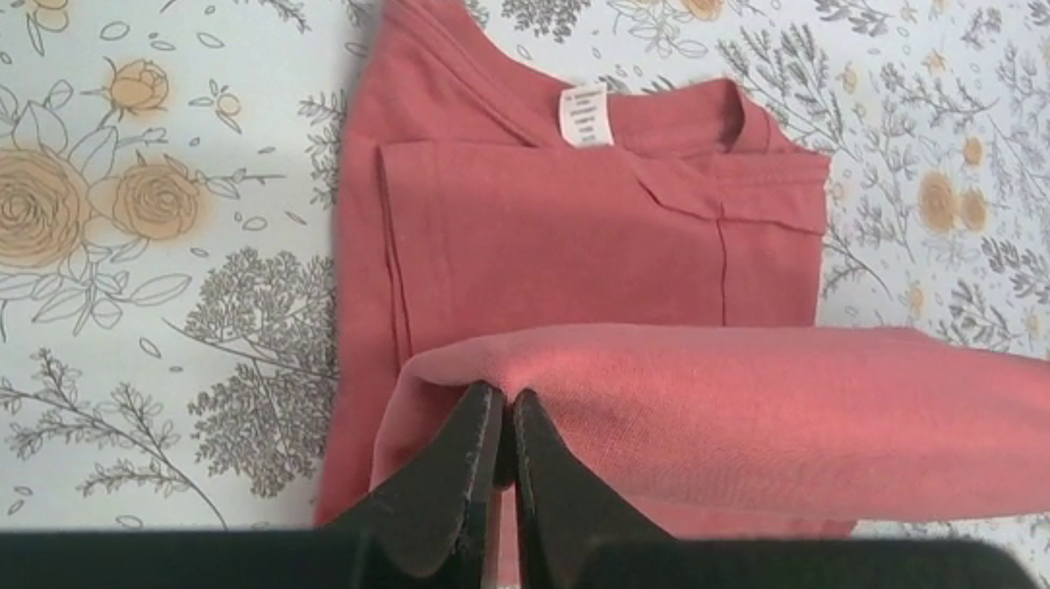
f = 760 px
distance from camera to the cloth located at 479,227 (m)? I'd say 0.313 metres.
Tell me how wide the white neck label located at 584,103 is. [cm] Around 2.3 centimetres across.
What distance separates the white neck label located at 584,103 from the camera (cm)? Around 34.0 centimetres.
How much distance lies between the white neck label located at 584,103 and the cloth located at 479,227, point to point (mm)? I'd say 79 millimetres.
